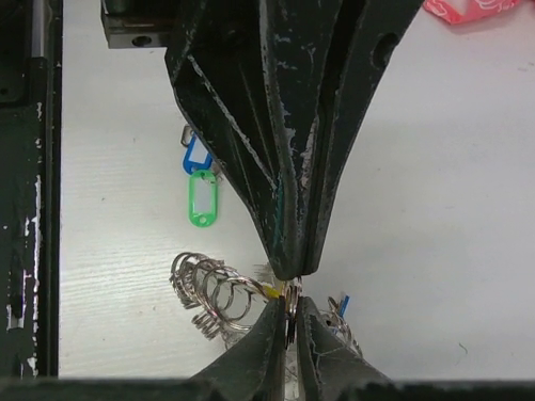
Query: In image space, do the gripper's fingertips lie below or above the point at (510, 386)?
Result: above
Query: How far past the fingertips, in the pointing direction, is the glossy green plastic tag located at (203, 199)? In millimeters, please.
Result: about 170 mm
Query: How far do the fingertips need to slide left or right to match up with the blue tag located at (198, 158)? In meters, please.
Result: left 0.080 m
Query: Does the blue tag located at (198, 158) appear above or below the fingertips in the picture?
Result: above
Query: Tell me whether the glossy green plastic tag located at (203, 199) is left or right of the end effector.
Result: left
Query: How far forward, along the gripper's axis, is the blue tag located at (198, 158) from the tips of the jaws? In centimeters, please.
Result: about 20.4 cm
